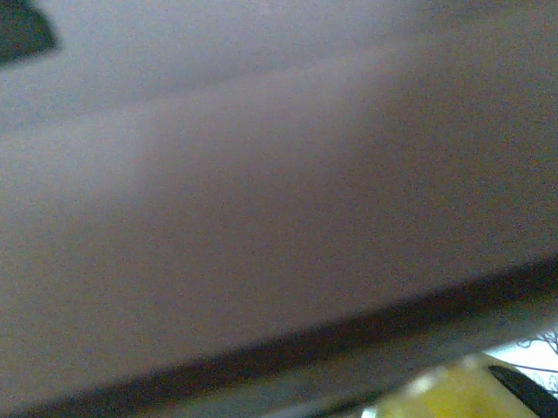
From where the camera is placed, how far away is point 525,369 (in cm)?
9.6

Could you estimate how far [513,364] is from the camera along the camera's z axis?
0.097 metres

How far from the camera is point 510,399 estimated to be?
5.5 centimetres

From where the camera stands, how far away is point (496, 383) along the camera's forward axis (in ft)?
0.193
